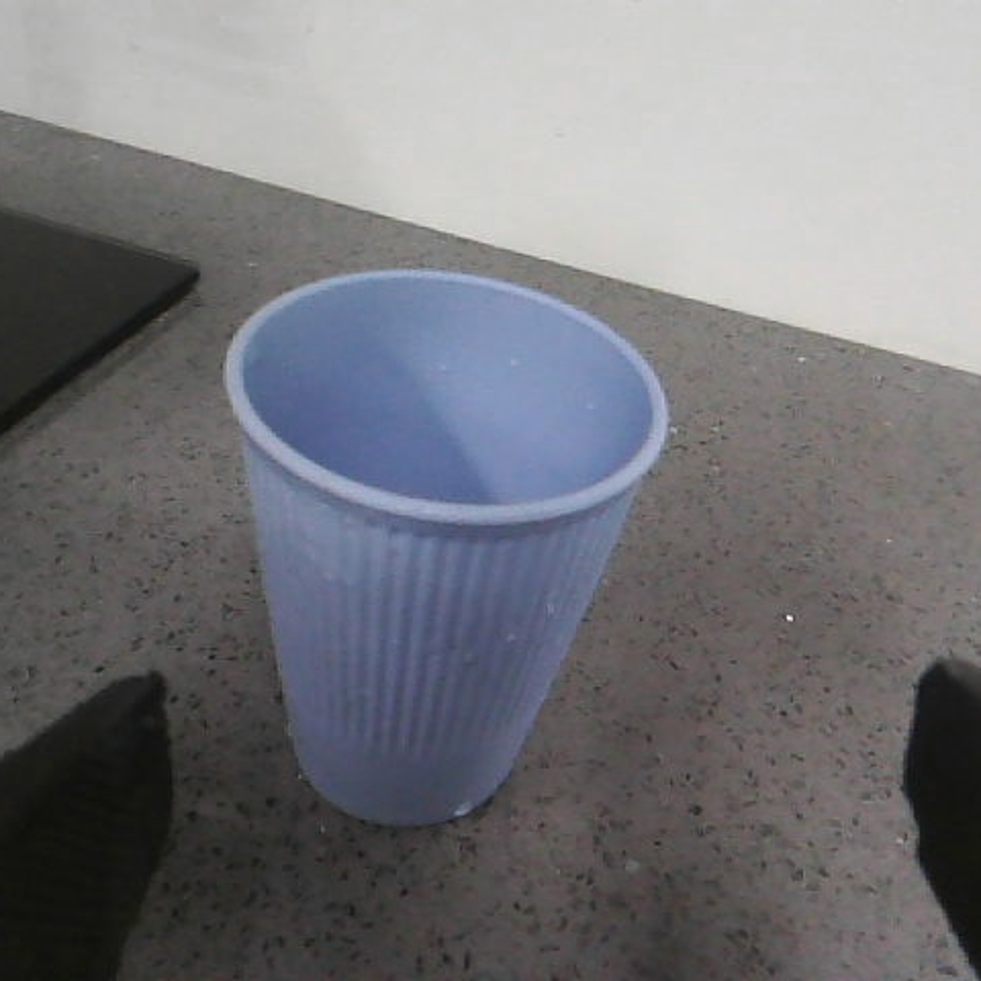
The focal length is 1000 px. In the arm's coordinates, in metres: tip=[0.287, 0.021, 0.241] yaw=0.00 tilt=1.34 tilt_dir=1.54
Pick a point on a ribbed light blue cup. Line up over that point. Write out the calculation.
Ribbed light blue cup: at (454, 434)
Going straight down, the gripper lands: below the picture
Gap right in the picture ≈ -0.017 m
Gap up in the picture ≈ 0.123 m
Picture right, in the arm's axes = (cos(yaw), sin(yaw)) = (cos(0.00), sin(0.00)) = (1.000, 0.000)
Picture up, in the arm's axes = (-sin(yaw), cos(yaw)) = (0.000, 1.000)
Move = gap right × picture right + gap up × picture up = -0.017 × (1.000, 0.000) + 0.123 × (0.000, 1.000) = (-0.017, 0.123) m
Target = tip + move = (0.287, 0.021) + (-0.017, 0.123) = (0.270, 0.144) m
Distance to move = √((-0.017)² + 0.123²) = 0.124 m
Already lined up (within 0.02 m)? 0.124 ≥ 0.02, so no
